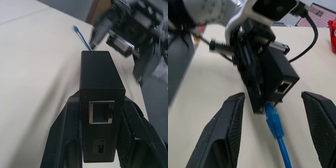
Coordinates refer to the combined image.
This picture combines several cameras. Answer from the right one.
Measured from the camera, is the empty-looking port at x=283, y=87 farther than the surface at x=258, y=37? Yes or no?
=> no
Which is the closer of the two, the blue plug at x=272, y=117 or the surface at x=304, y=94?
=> the surface at x=304, y=94
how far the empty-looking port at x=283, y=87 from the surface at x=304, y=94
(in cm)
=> ~2.6 cm
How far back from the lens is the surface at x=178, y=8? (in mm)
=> ~217 mm
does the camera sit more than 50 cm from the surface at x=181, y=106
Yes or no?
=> no
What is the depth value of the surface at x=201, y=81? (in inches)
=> ~11.5 in
